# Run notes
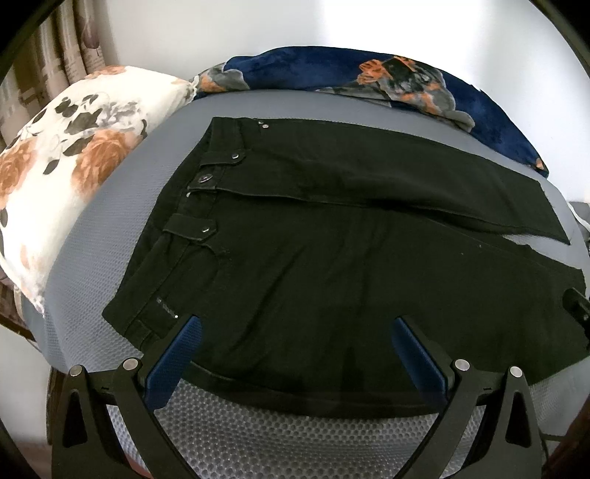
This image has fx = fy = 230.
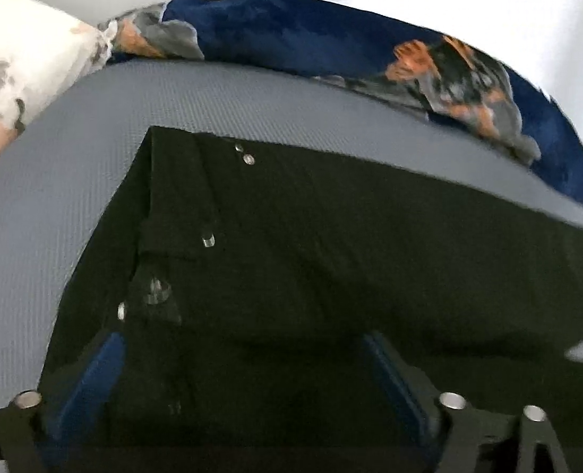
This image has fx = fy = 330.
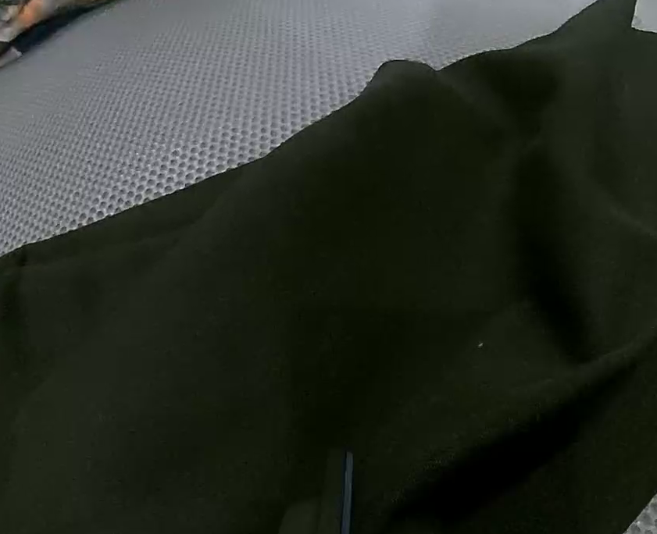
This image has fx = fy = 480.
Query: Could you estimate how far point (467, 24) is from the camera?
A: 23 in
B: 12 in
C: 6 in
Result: B
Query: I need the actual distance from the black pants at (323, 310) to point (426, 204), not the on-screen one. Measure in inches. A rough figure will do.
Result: 2 in
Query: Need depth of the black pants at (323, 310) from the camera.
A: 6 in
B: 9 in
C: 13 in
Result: A
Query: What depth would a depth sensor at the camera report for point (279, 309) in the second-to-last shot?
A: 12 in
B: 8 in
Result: B
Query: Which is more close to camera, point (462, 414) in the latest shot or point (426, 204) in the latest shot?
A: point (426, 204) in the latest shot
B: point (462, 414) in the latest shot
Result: B
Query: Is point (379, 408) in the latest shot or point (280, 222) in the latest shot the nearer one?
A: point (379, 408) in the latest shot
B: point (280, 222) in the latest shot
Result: A
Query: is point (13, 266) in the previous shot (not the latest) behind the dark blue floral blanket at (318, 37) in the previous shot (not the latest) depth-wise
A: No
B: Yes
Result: A
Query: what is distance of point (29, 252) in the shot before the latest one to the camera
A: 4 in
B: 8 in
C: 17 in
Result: B
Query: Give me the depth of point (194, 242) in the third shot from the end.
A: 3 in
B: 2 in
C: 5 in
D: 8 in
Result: D
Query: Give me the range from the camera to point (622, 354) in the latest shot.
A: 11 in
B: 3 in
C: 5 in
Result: C
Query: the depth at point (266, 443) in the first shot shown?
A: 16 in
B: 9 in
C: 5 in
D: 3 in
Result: C
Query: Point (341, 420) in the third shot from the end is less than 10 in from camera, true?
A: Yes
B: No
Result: A
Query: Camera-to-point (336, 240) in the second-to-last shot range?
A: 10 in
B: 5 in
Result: A
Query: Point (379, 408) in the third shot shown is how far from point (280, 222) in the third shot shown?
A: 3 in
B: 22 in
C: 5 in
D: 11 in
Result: A
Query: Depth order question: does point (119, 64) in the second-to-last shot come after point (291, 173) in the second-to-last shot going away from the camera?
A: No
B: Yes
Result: B
